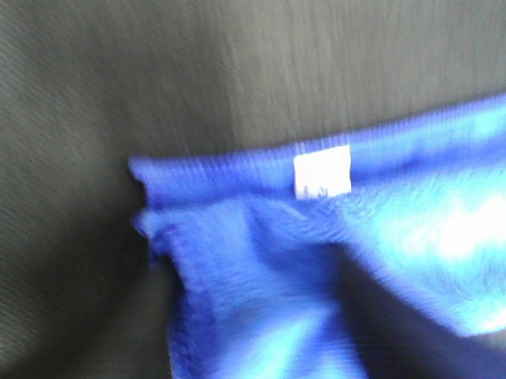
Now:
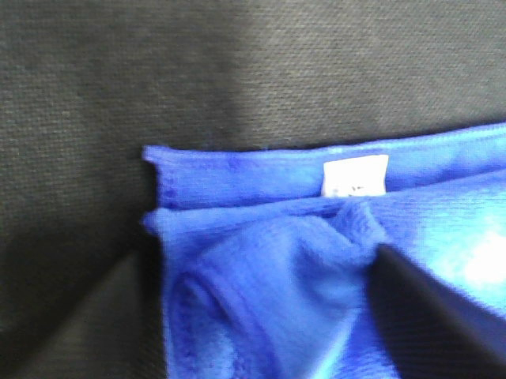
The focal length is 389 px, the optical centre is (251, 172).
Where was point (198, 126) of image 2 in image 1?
[185, 134]
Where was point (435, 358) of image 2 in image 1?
on the gripper
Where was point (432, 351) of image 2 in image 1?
on the gripper
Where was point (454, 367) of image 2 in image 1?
on the gripper
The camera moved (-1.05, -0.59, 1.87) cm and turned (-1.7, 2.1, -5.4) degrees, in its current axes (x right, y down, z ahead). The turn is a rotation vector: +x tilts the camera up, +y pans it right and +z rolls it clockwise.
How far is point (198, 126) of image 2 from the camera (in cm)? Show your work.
Same point in image 1: (185, 134)
Lens distortion: small
Corrected for the turn = (185, 134) rotated by (1.7, -2.1, 5.4) degrees = (174, 115)
Shift in x = 174 - 198 = -24 px
Pixels from centre = 174 - 251 = -77 px
Depth = (focal length * move right - pixels from centre * move ahead) / shift = (389 * (-1.05) - (-77) * 1.87) / (-24) = (-408.45 - (-143.99)) / (-24) = -264.46 / (-24) = 11.0 cm
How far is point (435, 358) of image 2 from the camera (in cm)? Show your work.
Same point in image 1: it moves with the camera, so can't triangulate
Depth: about 7.9 cm
